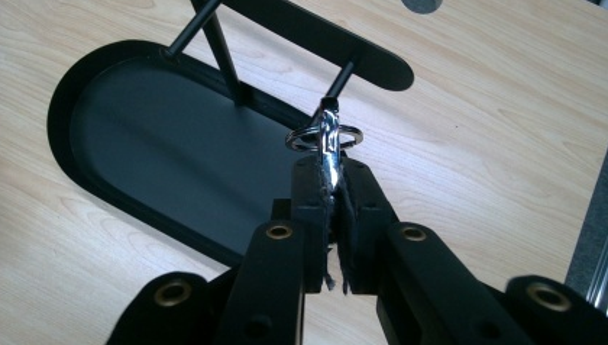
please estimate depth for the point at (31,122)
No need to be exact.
12 inches

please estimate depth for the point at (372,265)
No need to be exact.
3 inches

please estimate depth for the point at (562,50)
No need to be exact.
14 inches

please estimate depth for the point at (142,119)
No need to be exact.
13 inches

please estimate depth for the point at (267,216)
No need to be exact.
12 inches

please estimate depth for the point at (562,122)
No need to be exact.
13 inches

